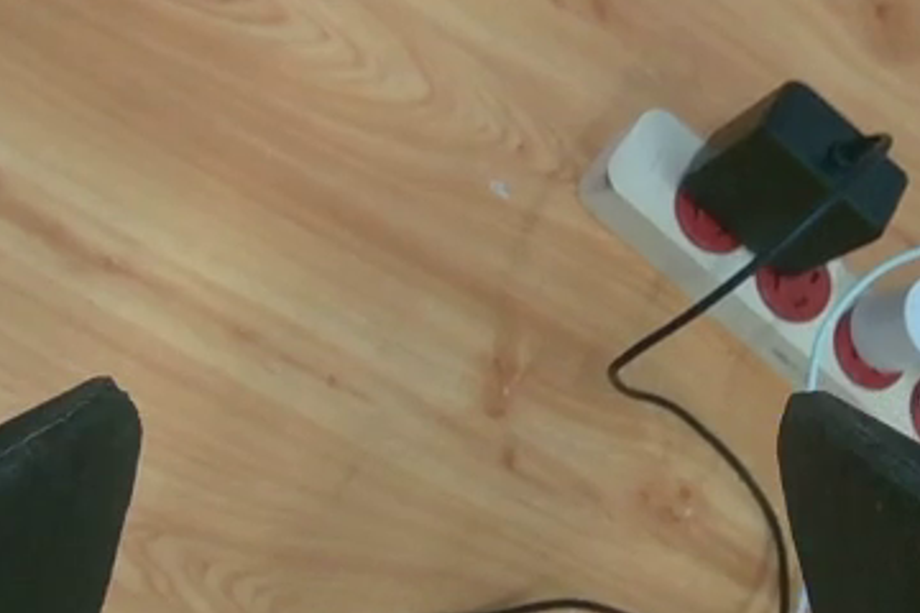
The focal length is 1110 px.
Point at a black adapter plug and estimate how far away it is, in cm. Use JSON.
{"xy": [773, 162], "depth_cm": 40.7}
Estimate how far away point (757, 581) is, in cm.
45.7
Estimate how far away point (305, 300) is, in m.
0.43
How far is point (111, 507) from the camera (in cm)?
14.0
